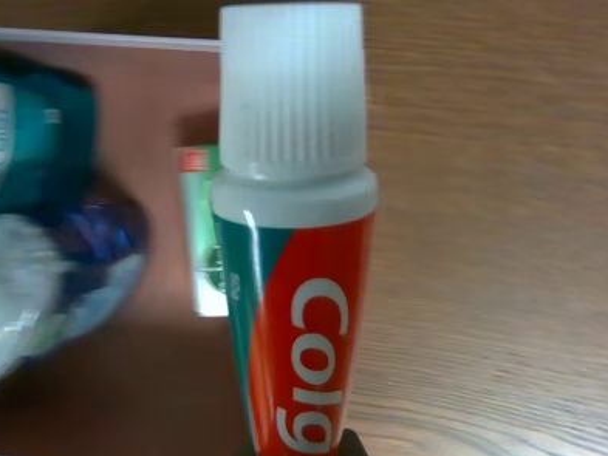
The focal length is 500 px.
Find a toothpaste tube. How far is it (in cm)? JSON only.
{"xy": [294, 186], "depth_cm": 6.0}
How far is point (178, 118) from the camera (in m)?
0.27
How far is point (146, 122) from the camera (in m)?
0.28
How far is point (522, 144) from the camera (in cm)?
24.6
